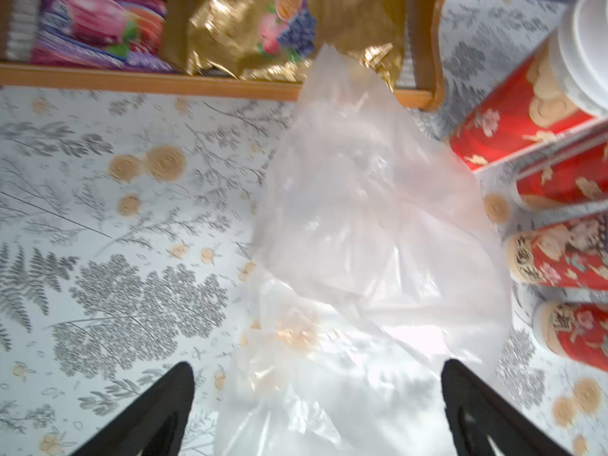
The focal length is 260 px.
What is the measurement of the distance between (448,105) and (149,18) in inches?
14.43

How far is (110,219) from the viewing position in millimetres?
267

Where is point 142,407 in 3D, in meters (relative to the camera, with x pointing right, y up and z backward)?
(-0.044, -0.047, -0.073)

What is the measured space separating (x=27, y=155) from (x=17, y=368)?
18.8 centimetres

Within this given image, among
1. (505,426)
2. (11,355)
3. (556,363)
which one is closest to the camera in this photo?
(505,426)

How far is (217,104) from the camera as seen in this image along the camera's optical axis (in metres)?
0.300

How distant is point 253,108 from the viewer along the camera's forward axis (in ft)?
1.001

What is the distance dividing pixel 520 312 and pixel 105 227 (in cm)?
48.2

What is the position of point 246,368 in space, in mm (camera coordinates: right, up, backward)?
(-57, -131, -259)

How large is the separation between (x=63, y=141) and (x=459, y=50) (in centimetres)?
50.5

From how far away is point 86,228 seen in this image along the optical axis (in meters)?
0.262

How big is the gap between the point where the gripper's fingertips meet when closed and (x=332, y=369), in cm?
19.7

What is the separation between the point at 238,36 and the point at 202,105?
0.079 m

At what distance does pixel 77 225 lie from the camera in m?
0.262

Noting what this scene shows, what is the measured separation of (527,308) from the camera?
31.2 centimetres

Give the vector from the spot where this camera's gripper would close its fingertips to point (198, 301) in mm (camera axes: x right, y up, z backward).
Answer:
(-110, -20, -169)

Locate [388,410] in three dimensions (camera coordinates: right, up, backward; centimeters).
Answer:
(9.0, -18.2, -27.0)

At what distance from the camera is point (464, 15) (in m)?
0.373

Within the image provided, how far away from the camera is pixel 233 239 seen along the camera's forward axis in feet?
0.912

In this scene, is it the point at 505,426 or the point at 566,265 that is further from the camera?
the point at 566,265

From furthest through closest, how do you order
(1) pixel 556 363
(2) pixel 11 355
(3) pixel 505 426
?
(1) pixel 556 363 > (2) pixel 11 355 > (3) pixel 505 426

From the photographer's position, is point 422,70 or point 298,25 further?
point 422,70

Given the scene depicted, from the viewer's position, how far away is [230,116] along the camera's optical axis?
30.0 centimetres

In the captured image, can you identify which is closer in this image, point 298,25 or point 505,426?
point 505,426

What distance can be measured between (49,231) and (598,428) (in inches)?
25.41

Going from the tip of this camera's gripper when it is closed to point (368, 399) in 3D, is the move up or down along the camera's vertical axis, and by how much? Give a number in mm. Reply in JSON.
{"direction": "down", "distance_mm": 120}

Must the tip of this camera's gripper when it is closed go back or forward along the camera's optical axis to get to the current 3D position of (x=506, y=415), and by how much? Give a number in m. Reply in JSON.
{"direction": "back", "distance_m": 0.030}
